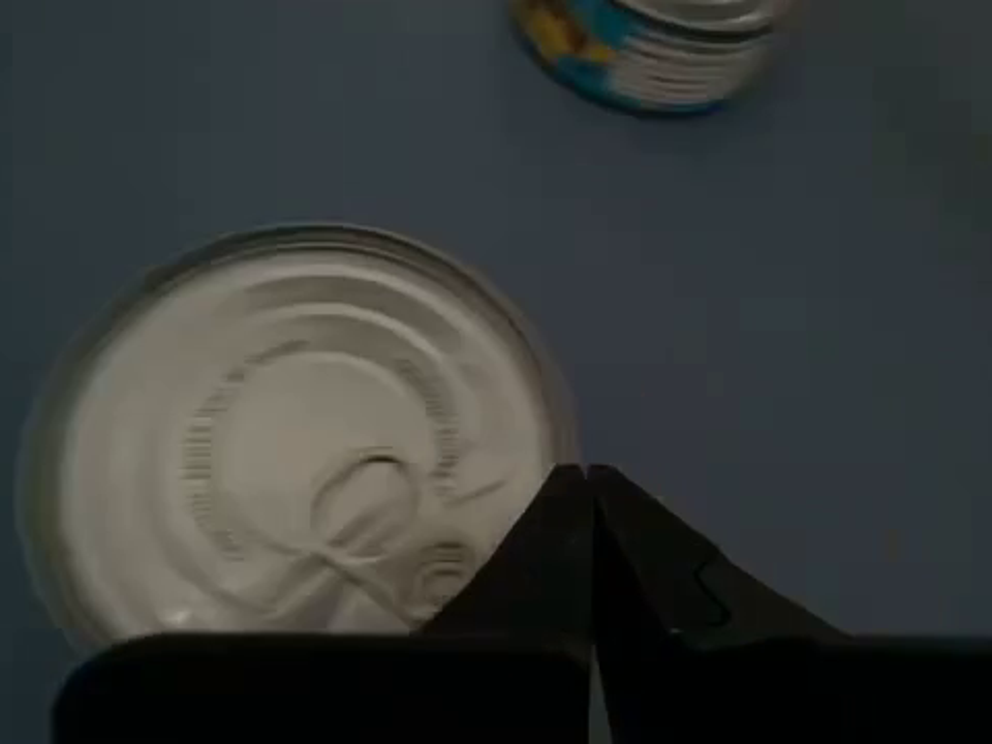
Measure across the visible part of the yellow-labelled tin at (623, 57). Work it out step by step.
Physical span ≈ 6.7 cm
Edges: (536, 57), (763, 57)
Apparent span = 763 - 536 = 227 px
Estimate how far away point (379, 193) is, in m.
0.173
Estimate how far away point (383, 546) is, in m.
0.112
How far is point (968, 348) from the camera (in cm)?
19.4
